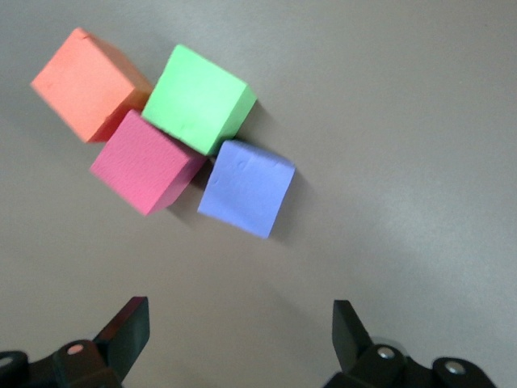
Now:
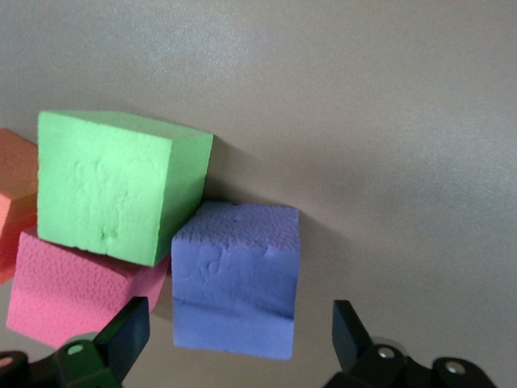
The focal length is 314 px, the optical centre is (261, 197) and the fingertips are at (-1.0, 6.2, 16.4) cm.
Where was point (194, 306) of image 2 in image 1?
[221, 187]
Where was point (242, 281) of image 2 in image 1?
[256, 179]
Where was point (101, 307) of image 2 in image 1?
[161, 172]
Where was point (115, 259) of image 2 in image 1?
[183, 144]
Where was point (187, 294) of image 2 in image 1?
[220, 178]
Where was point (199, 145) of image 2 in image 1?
[250, 100]
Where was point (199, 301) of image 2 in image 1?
[226, 184]
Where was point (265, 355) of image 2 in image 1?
[252, 230]
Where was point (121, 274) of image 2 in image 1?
[183, 154]
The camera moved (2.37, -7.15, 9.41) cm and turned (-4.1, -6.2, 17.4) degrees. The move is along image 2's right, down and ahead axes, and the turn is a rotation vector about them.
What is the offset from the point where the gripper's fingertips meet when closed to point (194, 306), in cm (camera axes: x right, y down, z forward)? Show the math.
Match in image 1: (221, 187)
Lens distortion: small
Without the rotation = (221, 187) rotated by (4.1, 6.2, -17.4) degrees = (250, 172)
Parallax in y = 172 - 306 = -134 px
Pixels from centre = 172 - 197 = -25 px
Depth = (focal length · move down - pixels from centre · move ahead) / parallax = (314 · (-7.15) - (-25) · 9.41) / (-134) = (-2245.1 - (-235.25)) / (-134) = -2009.85 / (-134) = 15.0 cm
Right of the camera = (x - centre x) · depth / focal length = (194 - 261) · 15.0 / 314 = -3.2 cm
Down from the camera = (y - centre y) · depth / focal length = (306 - 197) · 15.0 / 314 = 5.2 cm
Offset = (right, down, depth) - fingertips = (-3.2, 5.2, 15.0) - (-1.0, 6.2, 16.4) = (-2.2, -1.0, -1.4) cm
Between the fingers? maybe
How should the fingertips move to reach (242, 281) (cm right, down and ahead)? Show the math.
Match in image 1: (256, 179)
Lens distortion: small
Without the rotation = (256, 179) rotated by (4.1, 6.2, -17.4) degrees = (281, 154)
Parallax in y = 154 - 281 = -127 px
Pixels from centre = 154 - 197 = -43 px
Depth = (focal length · move down - pixels from centre · move ahead) / parallax = (314 · (-7.15) - (-43) · 9.41) / (-127) = (-2245.1 - (-404.63)) / (-127) = -1840.47 / (-127) = 14.5 cm
Right of the camera = (x - centre x) · depth / focal length = (242 - 261) · 14.5 / 314 = -0.9 cm
Down from the camera = (y - centre y) · depth / focal length = (281 - 197) · 14.5 / 314 = 3.9 cm
Offset = (right, down, depth) - fingertips = (-0.9, 3.9, 14.5) - (-1.0, 6.2, 16.4) = (0.1, -2.3, -1.9) cm
Between the fingers? no
